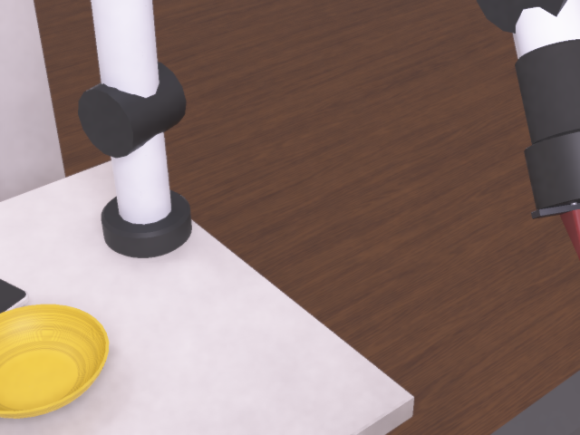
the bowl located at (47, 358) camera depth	0.88 metres
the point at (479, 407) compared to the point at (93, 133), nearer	the point at (93, 133)
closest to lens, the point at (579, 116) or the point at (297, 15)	the point at (579, 116)
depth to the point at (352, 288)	2.39 metres
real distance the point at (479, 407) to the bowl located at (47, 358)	1.36 metres
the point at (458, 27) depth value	3.80 metres
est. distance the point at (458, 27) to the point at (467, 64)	0.36 metres
